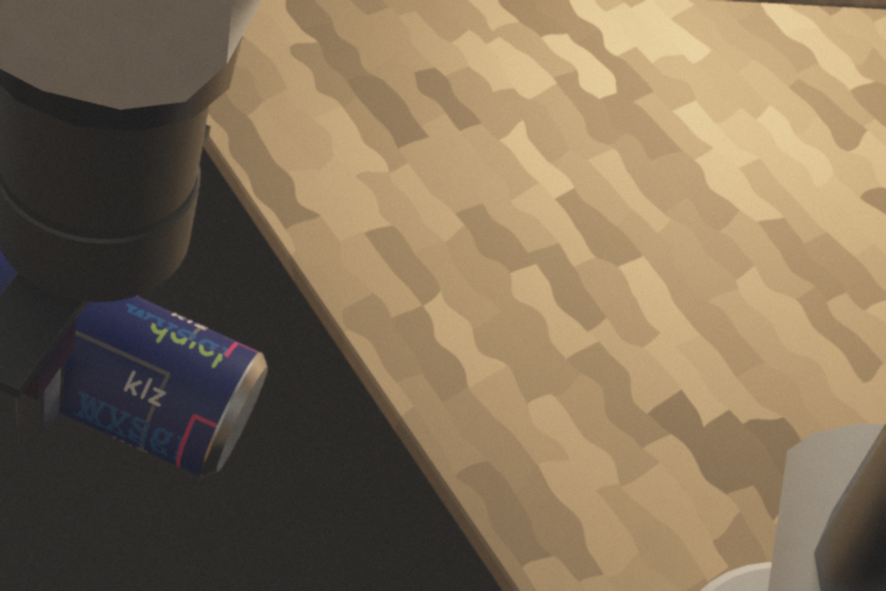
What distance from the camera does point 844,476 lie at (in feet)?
1.310

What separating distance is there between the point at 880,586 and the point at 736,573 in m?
0.226

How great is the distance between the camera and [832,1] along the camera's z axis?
0.179 meters

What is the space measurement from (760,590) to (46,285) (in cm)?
37.7

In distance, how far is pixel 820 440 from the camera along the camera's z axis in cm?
41.7

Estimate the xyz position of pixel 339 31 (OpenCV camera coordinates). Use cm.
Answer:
(-7.6, -19.2, 79.6)

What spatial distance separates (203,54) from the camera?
9.37 inches

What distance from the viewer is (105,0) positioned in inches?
9.15

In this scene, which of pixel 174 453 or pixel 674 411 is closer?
pixel 174 453

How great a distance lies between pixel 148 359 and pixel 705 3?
56.3cm

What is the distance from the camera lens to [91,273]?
0.341 meters

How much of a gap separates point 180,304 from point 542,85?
0.896 m

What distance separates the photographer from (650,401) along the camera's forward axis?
0.640 m

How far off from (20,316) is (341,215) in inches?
14.84

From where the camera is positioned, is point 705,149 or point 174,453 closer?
point 174,453

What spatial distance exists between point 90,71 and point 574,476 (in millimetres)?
421

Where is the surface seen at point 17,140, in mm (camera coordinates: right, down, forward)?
(-119, -43, 307)

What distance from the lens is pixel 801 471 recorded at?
1.376 feet

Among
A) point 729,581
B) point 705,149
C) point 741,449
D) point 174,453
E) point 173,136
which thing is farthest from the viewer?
point 705,149

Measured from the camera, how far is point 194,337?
1.366ft

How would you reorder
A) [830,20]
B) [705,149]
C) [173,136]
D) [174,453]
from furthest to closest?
[830,20] > [705,149] > [174,453] > [173,136]

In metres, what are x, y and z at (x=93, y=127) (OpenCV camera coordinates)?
(-0.093, -0.045, 0.292)
